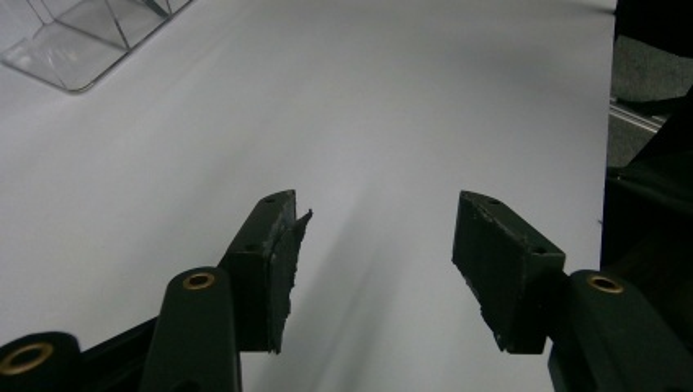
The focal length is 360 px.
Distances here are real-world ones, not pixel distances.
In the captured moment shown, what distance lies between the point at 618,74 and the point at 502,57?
4.887 ft

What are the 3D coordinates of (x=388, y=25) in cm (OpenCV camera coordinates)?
(3.3, -12.8, 26.5)

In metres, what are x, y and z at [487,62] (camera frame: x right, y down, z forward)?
(0.105, -0.097, 0.258)

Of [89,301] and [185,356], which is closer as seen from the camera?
[185,356]

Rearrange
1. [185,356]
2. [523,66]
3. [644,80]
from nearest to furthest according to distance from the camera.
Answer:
[185,356]
[523,66]
[644,80]

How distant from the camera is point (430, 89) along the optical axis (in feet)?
0.777

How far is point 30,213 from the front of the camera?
165 millimetres

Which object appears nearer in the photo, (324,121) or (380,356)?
(380,356)

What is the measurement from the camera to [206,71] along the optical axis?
22.2cm

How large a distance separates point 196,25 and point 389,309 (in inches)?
8.81

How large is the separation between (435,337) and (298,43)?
203 millimetres

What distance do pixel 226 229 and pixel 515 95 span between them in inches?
8.21

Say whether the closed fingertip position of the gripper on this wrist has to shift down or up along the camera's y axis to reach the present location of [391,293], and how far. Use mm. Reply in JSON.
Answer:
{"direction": "down", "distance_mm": 39}

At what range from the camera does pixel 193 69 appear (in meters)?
0.221

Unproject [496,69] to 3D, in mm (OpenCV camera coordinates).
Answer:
(110, -91, 255)

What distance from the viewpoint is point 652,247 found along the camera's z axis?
308 millimetres

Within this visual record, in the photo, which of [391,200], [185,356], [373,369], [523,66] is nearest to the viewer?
[185,356]

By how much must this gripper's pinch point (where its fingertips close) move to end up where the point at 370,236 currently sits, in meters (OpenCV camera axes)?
(0.002, 0.014, 0.067)

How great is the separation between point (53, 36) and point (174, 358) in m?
0.259

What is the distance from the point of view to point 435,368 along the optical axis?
0.498 ft

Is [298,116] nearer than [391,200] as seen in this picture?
No

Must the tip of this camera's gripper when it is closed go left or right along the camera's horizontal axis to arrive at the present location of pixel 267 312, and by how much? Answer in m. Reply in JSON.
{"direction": "left", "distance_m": 0.027}

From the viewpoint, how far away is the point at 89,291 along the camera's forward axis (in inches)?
5.95

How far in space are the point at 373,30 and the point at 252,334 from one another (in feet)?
0.797

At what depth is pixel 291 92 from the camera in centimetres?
22.1

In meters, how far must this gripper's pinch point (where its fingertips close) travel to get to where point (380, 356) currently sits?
0.074

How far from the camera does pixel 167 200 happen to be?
17.6 centimetres
